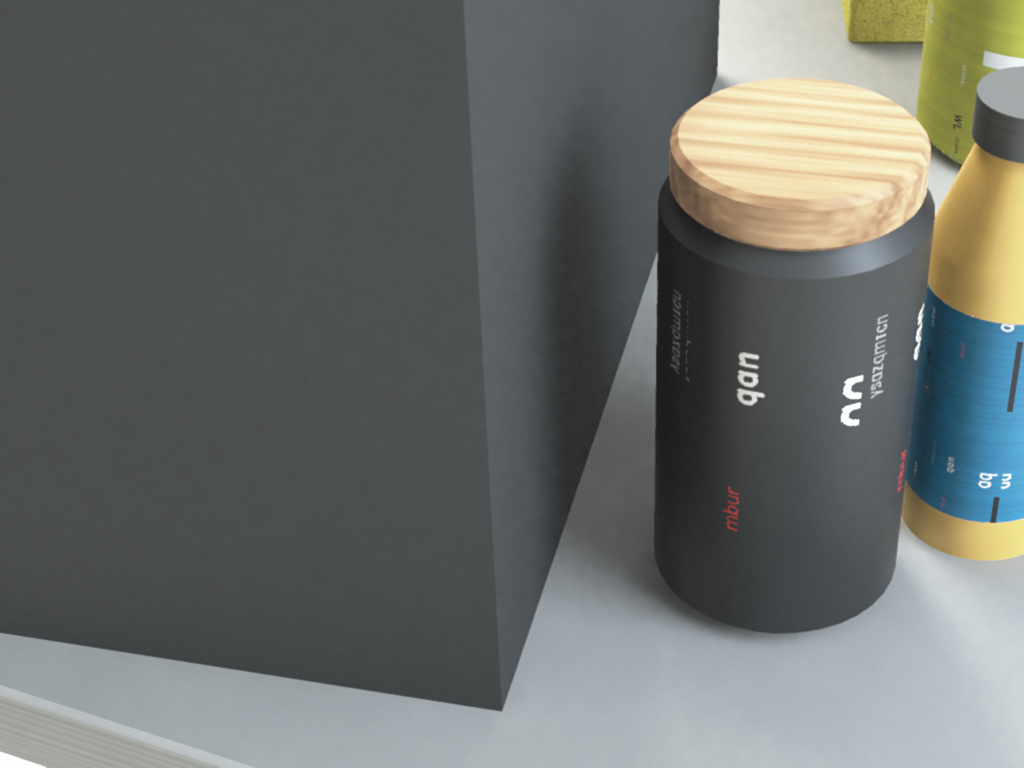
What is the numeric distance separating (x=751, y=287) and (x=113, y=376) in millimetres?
164

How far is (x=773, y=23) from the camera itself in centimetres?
86.6

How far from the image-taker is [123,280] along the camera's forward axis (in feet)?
1.563

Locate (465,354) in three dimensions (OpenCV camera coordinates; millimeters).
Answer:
(-11, -7, 464)

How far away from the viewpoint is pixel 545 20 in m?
0.487

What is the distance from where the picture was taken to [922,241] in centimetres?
48.8

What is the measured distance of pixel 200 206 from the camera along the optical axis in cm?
45.7

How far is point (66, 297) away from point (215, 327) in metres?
0.039

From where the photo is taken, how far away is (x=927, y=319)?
0.548 m

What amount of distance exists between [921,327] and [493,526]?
0.126 meters

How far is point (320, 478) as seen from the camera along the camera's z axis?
0.500 metres

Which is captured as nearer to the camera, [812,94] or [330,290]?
[330,290]

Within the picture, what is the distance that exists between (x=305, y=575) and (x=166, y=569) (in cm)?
4.1

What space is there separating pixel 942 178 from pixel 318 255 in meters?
0.369

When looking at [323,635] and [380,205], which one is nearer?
[380,205]

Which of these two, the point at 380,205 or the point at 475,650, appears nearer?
the point at 380,205

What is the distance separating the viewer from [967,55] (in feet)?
2.390

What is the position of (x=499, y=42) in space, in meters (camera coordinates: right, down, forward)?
(-0.003, -0.078, 0.443)

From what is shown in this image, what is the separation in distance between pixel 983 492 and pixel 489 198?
196 millimetres

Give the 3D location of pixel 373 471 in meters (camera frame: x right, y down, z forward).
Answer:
(-0.035, 0.022, 0.494)

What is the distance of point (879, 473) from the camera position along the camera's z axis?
0.525 m
